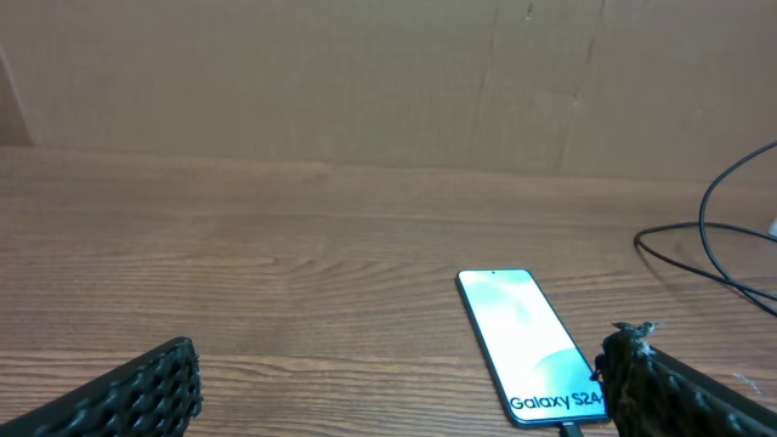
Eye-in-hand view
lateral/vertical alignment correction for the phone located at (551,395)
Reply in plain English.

In the wrist camera view, aligning the jaws with the phone located at (551,395) takes a move of 0.113 m right and 0.157 m down.

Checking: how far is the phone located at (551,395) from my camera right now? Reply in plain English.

The phone located at (551,395) is at a depth of 0.272 m.

